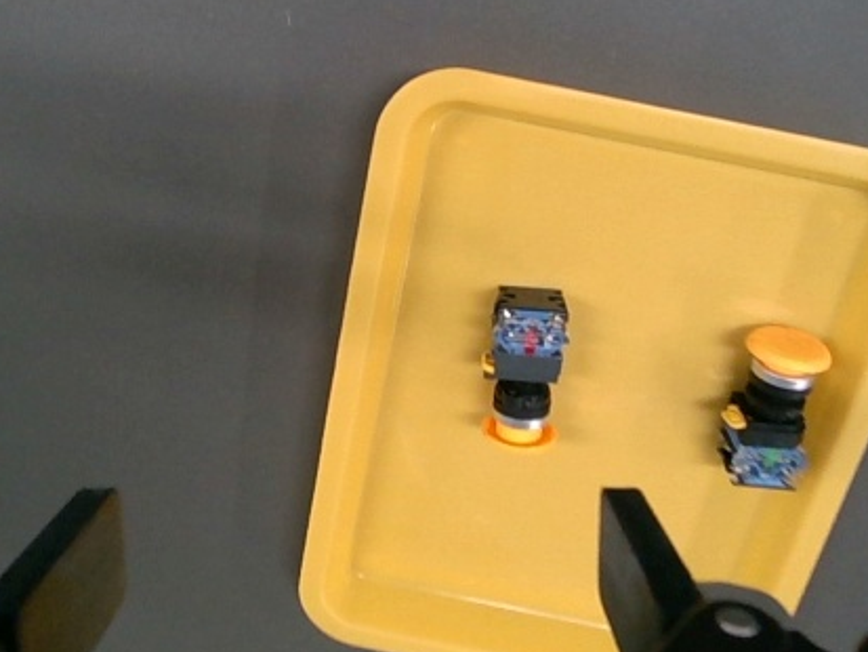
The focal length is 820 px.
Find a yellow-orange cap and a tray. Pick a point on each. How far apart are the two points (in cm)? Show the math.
Yellow-orange cap: at (787, 352), depth ~ 38.7 cm
Tray: at (684, 228), depth ~ 39.9 cm
Gap in the image plane ~ 7.5 cm
Depth gap = 39.9 - 38.7 = 1.2 cm
Distance = sqrt(gap in the image plane**2 + depth gap**2) = sqrt(7.5**2 + 1.2**2) = 7.6 cm
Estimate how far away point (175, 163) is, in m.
0.415
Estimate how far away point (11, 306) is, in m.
0.450
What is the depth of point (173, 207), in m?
0.422
